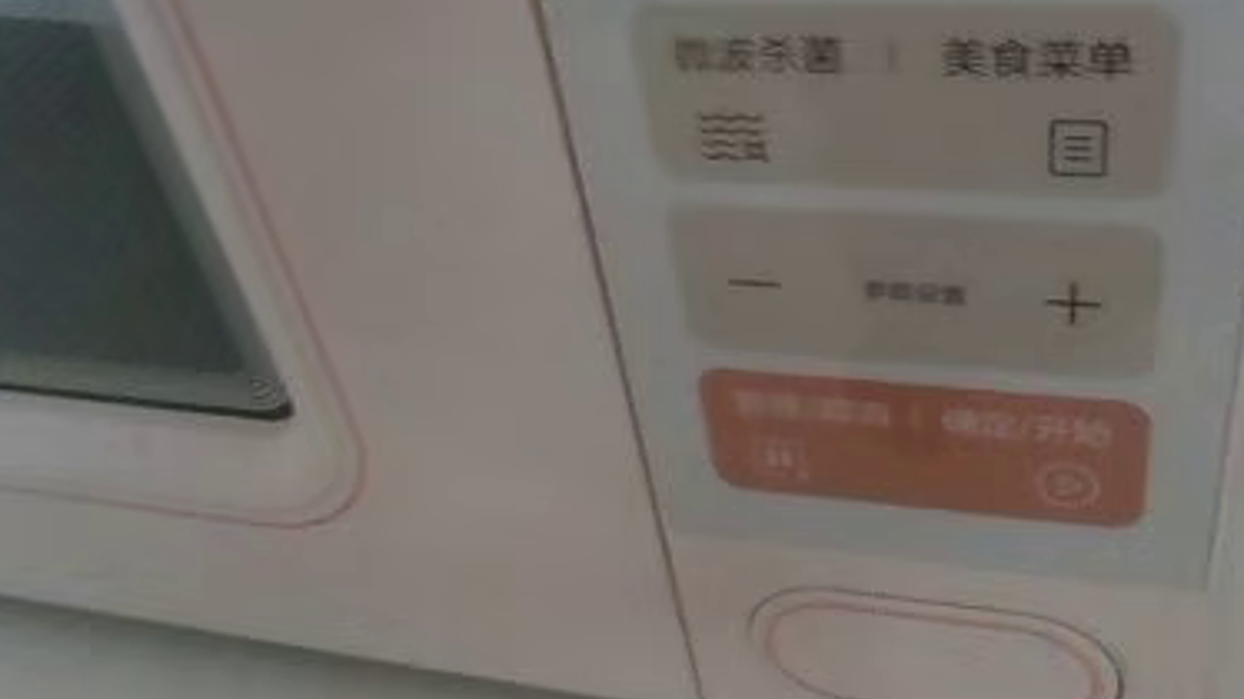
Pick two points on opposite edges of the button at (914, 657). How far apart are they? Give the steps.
Actual size: about 5.5 cm
Opposite edges: (757, 636), (1120, 685)
Size in the image = sqrt((1120 - 757)^2 + (685 - 636)^2) = 366 px
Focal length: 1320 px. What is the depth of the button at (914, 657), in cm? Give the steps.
Distance = focal length * actual size / size in the image = 1320 * 5.5 / 366 = 19.8 cm
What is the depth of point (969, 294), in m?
0.15
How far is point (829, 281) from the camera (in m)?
0.16
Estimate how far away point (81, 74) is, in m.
0.17
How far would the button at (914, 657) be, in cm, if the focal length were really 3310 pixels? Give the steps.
Distance = focal length * actual size / size in the image = 3310 * 5.5 / 366 = 49.7 cm
